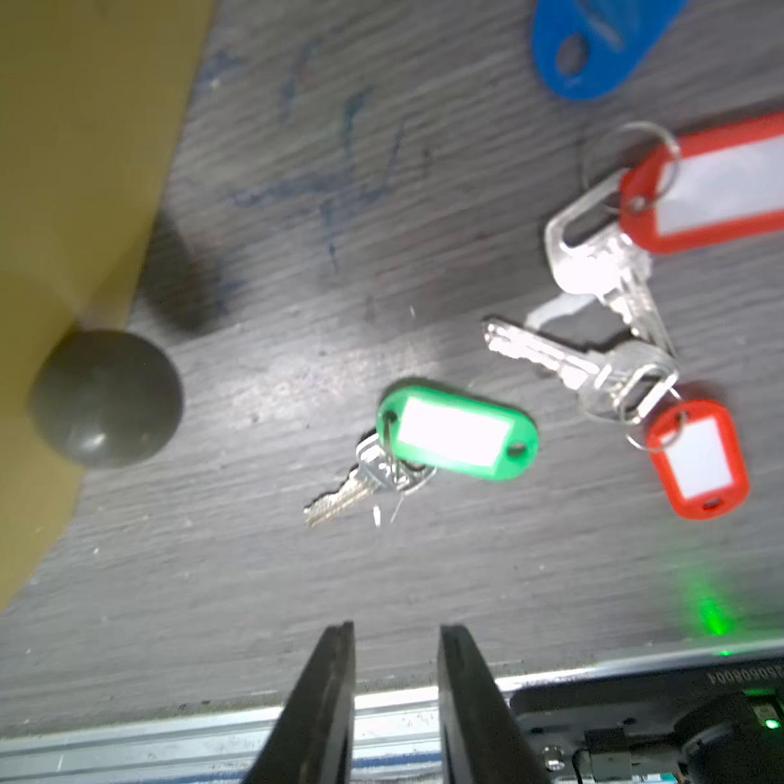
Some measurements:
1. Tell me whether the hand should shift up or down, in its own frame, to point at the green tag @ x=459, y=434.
Up.
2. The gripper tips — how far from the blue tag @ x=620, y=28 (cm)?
12.0 centimeters.
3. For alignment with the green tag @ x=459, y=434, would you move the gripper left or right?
Right.
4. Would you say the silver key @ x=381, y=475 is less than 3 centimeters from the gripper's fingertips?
No.
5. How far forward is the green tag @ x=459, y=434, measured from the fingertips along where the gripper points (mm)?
48 millimeters.
